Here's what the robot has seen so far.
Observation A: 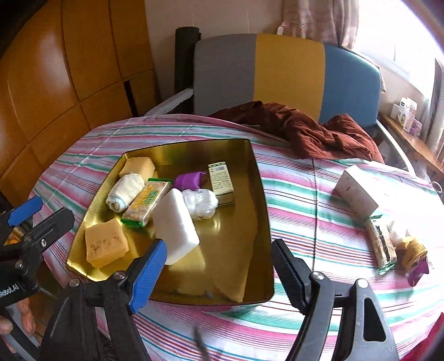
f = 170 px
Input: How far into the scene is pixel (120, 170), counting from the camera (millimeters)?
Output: 324 mm.
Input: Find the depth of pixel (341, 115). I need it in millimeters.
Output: 512 mm.
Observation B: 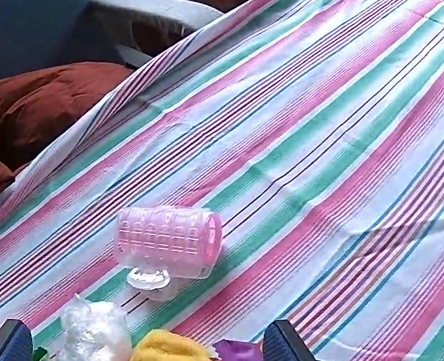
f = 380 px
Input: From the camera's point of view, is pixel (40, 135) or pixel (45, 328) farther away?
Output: Pixel (40, 135).
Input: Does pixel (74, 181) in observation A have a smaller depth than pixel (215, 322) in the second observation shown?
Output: No.
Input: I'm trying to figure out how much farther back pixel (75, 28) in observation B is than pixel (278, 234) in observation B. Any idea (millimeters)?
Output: 541 mm.
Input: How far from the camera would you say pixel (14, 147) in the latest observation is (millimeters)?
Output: 489 mm.
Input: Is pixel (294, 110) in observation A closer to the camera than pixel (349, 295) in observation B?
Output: No.
